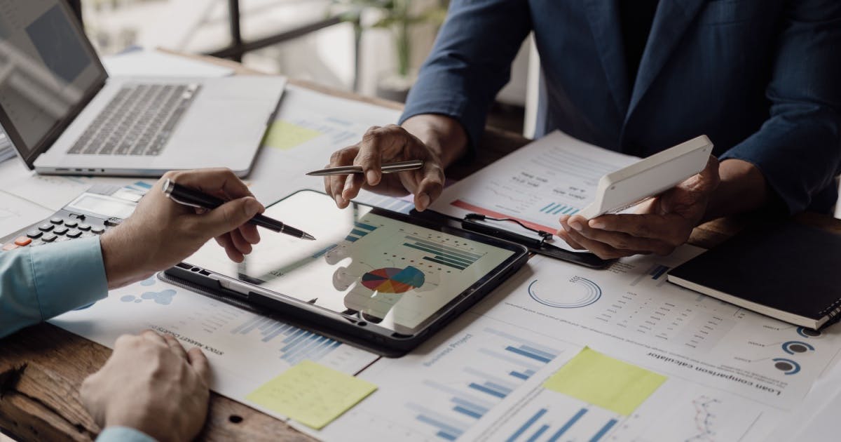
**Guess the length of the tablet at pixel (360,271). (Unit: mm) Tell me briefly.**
Looks like 264 mm.

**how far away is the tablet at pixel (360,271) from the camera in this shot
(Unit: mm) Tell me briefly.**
Approximately 946 mm.

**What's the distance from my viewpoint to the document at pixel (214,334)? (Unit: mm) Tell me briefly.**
Maybe 896 mm.

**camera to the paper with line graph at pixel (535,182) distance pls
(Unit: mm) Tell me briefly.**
Depth: 1155 mm.

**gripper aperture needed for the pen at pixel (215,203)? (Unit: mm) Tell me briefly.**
It measures about 9 mm.

